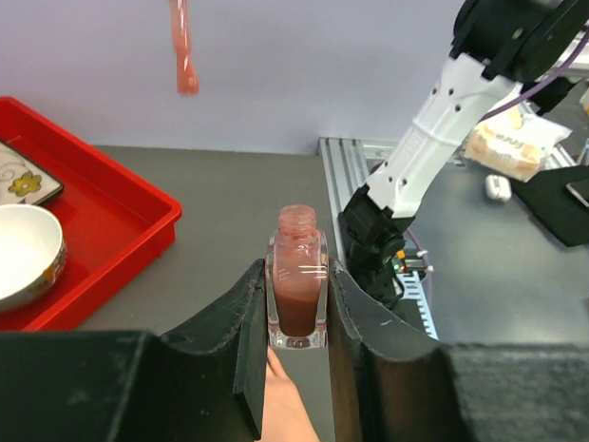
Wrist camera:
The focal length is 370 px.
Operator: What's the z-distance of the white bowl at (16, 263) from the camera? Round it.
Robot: 50 centimeters
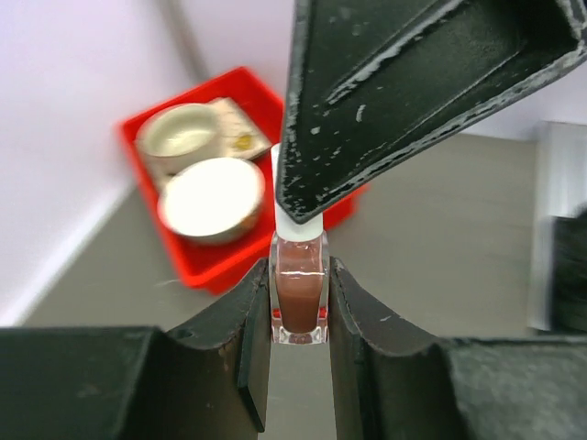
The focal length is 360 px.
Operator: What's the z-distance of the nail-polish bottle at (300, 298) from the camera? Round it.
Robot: 12 centimeters
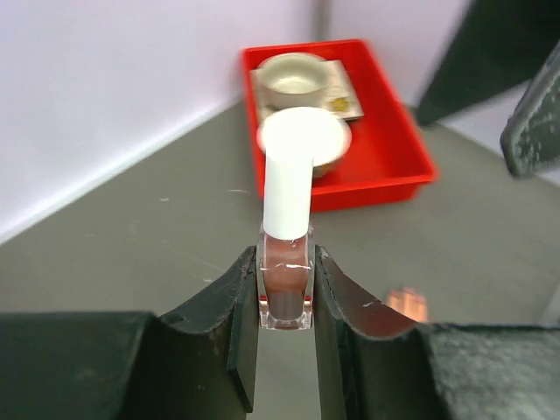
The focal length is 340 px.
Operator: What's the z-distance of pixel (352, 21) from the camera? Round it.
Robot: 81 centimeters
